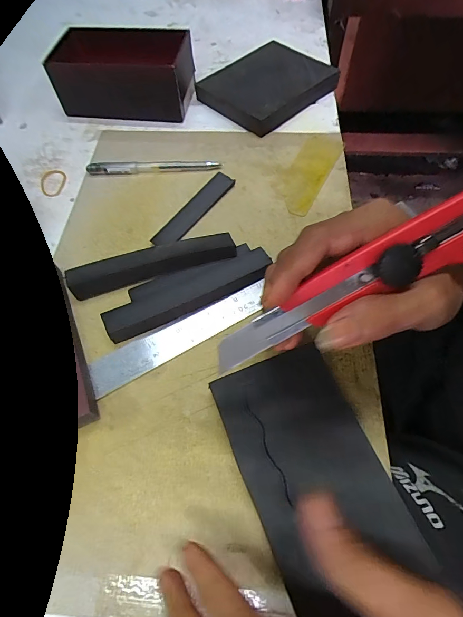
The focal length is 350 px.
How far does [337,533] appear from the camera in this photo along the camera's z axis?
145mm

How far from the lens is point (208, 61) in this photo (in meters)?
0.514

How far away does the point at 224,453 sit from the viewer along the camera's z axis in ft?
0.770

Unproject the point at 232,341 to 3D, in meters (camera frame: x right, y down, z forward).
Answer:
(0.001, 0.018, 0.187)

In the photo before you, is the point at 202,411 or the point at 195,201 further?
the point at 195,201

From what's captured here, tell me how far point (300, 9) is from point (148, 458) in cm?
73.6

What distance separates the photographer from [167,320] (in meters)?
0.285

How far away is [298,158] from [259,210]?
8.5 cm

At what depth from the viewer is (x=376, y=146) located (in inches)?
40.36

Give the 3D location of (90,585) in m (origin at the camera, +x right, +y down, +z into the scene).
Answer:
(-0.082, 0.162, 0.203)

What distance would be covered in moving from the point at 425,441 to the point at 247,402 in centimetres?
20.7

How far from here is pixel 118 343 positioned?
0.277 m

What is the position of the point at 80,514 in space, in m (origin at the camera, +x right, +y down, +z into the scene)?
(-0.095, 0.130, 0.219)

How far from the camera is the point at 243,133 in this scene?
0.413 metres

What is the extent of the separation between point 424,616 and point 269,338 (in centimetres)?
12.4

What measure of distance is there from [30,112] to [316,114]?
37.2 centimetres

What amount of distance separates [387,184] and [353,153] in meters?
0.410

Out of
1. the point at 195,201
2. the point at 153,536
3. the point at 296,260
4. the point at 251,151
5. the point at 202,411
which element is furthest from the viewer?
the point at 251,151

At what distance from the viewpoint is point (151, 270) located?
29.8 centimetres

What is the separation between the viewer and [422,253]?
6.81 inches

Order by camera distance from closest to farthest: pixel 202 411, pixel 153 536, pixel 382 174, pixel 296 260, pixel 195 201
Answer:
pixel 296 260
pixel 153 536
pixel 202 411
pixel 195 201
pixel 382 174

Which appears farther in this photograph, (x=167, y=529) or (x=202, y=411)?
(x=202, y=411)

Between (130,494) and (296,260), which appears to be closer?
(296,260)
